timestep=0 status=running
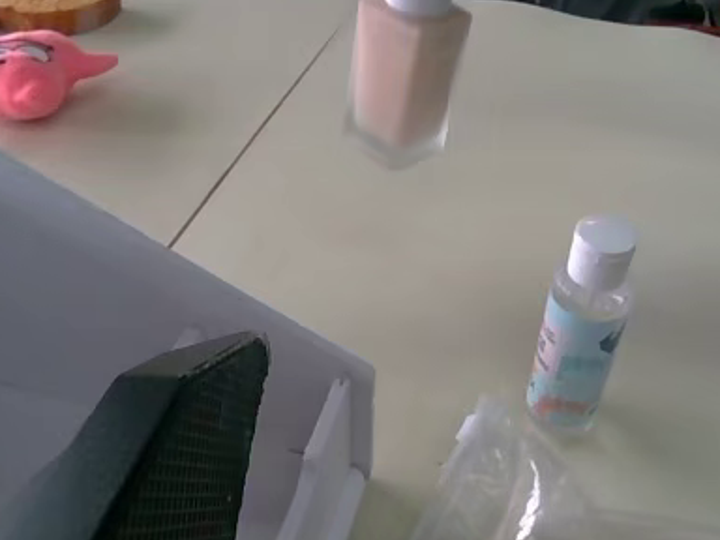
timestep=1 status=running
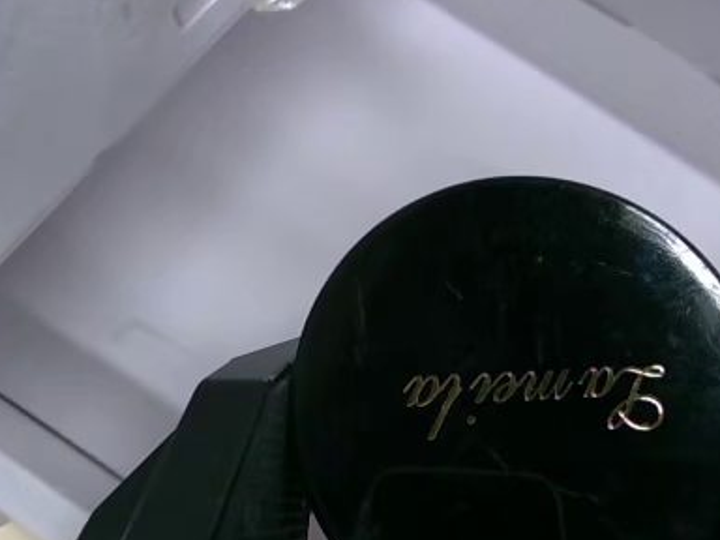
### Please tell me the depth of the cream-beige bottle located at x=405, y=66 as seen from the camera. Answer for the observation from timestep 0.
0.272 m

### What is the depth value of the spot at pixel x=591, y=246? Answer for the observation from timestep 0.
0.253 m

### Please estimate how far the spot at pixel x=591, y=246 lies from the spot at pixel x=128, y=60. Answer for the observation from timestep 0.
0.436 m

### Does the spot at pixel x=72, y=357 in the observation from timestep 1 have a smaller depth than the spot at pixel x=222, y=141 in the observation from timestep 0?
Yes

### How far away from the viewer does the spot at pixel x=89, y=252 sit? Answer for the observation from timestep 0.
0.241 m

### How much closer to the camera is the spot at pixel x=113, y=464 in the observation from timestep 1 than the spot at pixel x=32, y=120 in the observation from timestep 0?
0.380 m

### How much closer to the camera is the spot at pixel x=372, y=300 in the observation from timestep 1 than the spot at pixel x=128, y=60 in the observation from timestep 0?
0.499 m

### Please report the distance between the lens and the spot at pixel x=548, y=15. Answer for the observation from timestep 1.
0.157 m

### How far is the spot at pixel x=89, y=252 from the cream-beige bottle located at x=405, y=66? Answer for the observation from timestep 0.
0.126 m

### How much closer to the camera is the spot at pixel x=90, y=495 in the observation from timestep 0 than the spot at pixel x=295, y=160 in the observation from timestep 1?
0.078 m

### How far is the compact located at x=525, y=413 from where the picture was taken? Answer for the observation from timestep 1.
0.072 m

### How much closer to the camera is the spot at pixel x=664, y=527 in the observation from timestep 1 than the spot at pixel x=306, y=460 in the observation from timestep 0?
0.158 m

